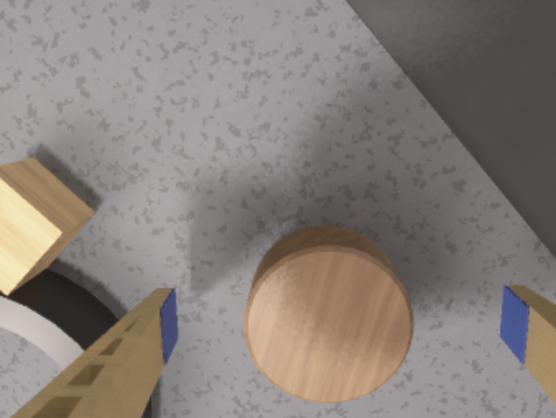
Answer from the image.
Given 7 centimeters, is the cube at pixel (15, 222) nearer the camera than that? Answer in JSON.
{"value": false}

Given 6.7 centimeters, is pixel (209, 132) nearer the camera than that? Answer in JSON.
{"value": false}

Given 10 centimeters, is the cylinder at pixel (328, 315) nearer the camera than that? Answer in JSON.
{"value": false}

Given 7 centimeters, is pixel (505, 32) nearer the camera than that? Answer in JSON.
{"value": false}

